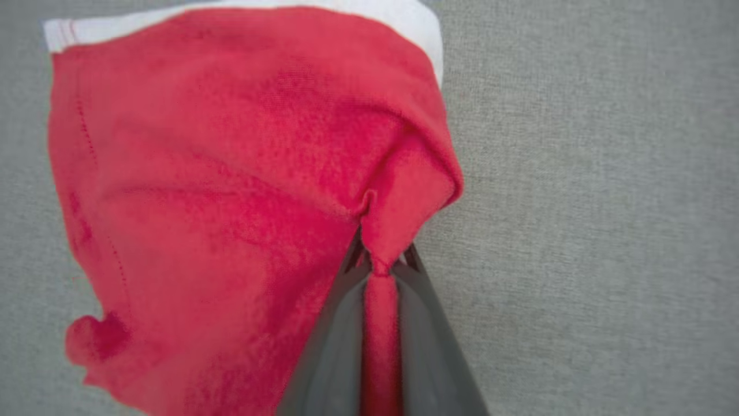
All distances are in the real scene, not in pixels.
(1) Could you work out the distance between pixel (500, 228) and pixel (526, 262)?
Solution: 1.9 cm
(2) Find out if pixel (687, 238) is farther than 5 cm from the camera
(yes/no)
Solution: yes
(3) So how far away from us is pixel (581, 55) in this picture?
Solution: 14.8 cm
(4) how far away is pixel (472, 227) from the camera in this shot
Solution: 13.5 cm
